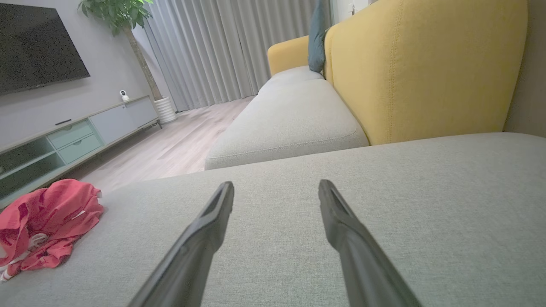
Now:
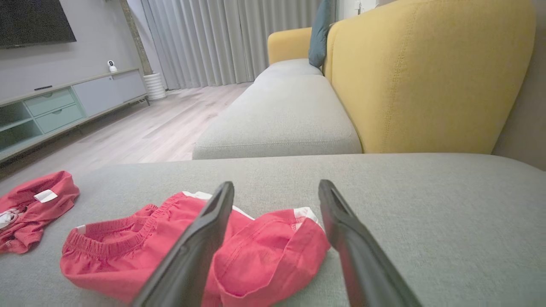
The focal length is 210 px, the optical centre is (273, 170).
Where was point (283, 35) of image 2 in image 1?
[282, 46]
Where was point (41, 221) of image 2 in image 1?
[70, 238]
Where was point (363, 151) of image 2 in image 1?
[370, 143]
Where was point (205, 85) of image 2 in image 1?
[212, 104]
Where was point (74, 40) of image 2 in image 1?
[88, 75]
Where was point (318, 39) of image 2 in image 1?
[315, 45]
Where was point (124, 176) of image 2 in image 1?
[143, 191]
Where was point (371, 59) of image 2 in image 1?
[366, 55]
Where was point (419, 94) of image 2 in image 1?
[418, 81]
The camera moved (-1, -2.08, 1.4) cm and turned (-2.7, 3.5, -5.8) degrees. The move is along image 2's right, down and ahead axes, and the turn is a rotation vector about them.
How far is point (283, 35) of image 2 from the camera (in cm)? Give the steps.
Match in image 1: (282, 46)
Lens distortion: small
Corrected for the turn = (282, 46) rotated by (2.7, -3.5, 5.8) degrees = (283, 34)
Disparity in y = 34 - 35 = -1 px, too small to triangulate
Depth: about 255.5 cm
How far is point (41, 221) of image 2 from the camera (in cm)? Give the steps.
Match in image 1: (70, 238)
Lens distortion: too large to triangulate
Depth: about 35.5 cm
